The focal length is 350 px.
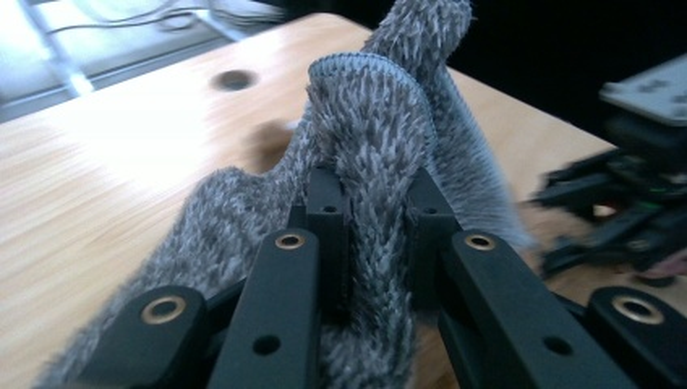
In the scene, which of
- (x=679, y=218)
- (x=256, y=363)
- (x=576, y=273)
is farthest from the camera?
(x=576, y=273)

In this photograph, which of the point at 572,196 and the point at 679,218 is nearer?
the point at 679,218

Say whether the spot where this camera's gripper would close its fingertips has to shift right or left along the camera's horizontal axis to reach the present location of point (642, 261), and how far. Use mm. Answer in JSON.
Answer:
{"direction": "right", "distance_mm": 174}

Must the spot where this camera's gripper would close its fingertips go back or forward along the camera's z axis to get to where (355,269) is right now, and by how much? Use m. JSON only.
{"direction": "back", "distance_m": 0.023}

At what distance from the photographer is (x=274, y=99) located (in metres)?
0.43

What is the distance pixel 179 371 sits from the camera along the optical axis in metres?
0.05

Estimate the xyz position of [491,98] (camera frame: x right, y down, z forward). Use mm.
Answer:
(196, -128, 463)

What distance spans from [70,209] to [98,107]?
6.01 inches

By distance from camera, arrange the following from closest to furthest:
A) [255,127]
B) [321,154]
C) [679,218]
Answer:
[321,154] → [679,218] → [255,127]

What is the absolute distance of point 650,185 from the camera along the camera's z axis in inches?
8.63

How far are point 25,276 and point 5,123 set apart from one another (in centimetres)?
20.9

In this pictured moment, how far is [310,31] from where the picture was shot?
55.7cm

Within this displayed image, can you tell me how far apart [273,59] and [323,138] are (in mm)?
437

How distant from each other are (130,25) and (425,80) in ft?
7.12

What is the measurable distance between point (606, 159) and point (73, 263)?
0.40 metres

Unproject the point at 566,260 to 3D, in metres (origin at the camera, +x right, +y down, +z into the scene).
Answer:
(0.144, 0.042, 0.226)

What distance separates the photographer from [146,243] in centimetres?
28.3

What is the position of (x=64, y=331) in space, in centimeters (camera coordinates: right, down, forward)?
(-18.9, 9.2, 23.5)

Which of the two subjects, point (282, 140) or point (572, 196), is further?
point (282, 140)

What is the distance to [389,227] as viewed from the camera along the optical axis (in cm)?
9.1

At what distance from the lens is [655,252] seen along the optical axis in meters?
0.21

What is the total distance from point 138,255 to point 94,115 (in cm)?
20.7

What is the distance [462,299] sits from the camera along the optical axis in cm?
7.2

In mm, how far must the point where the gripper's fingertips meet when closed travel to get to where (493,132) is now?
355

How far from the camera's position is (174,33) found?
5.816 feet

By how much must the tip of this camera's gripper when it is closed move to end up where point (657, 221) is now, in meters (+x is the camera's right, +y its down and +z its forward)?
(0.182, 0.009, 0.100)

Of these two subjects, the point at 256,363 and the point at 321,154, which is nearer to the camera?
the point at 256,363
